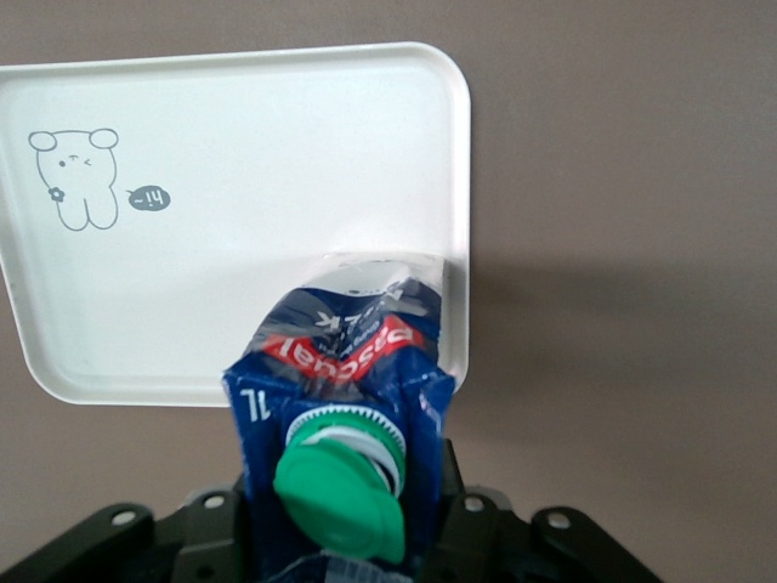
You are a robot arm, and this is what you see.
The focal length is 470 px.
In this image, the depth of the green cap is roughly 11.0 cm.
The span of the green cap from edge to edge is 3.2 cm.
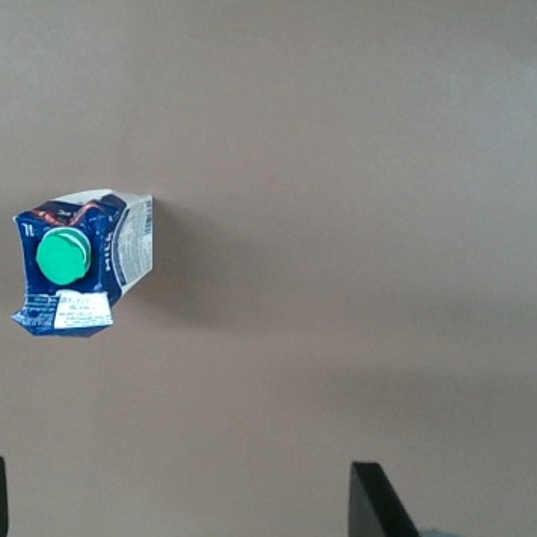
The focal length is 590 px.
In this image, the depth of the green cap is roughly 35.1 cm.
